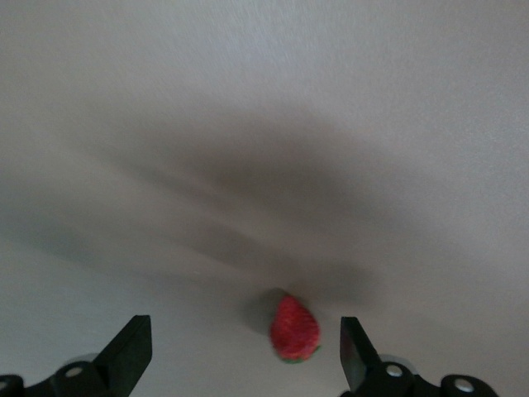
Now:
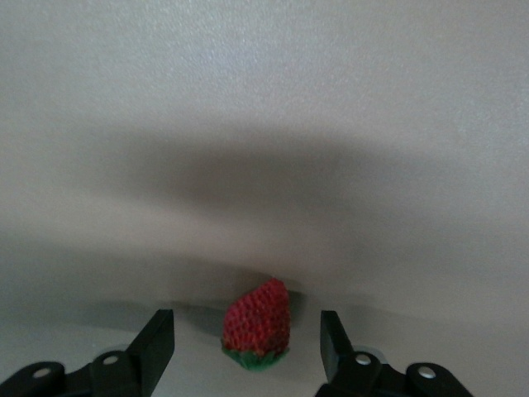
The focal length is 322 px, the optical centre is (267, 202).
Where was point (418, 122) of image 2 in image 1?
[507, 150]
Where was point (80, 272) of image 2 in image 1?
[220, 211]
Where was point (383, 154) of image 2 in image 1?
[474, 168]
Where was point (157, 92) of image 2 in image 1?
[324, 86]
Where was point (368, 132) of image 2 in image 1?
[468, 150]
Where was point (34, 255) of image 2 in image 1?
[189, 191]
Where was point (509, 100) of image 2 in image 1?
out of view
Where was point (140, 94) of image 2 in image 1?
[311, 85]
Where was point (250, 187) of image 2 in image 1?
[369, 172]
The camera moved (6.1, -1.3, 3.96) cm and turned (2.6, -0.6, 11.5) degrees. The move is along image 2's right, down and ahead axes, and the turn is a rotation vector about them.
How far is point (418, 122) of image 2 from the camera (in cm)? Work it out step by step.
Same point in image 1: (507, 150)
Lens distortion: small
With the camera's turn undone = (507, 150) rotated by (-2.6, 0.6, -11.5) degrees = (496, 118)
Parallax in x = 496 − 418 = 78 px
Pixels from centre = 496 − 267 = 229 px
Depth = (focal length × move right − pixels from centre × move ahead) ÷ parallax = (322 × 6.1 − 229 × 3.96) ÷ 78 = (1964.2 − 906.84) ÷ 78 = 1057.36 ÷ 78 = 13.6 cm
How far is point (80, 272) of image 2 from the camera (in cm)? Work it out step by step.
Same point in image 1: (220, 211)
Lens distortion: small
With the camera's turn undone = (220, 211) rotated by (-2.6, 0.6, -11.5) degrees = (227, 234)
Parallax in x = 227 − 80 = 147 px
Pixels from centre = 227 − 267 = -40 px
Depth = (focal length × move right − pixels from centre × move ahead) ÷ parallax = (322 × 6.1 − (-40) × 3.96) ÷ 147 = (1964.2 − (-158.4)) ÷ 147 = 2122.6 ÷ 147 = 14.4 cm
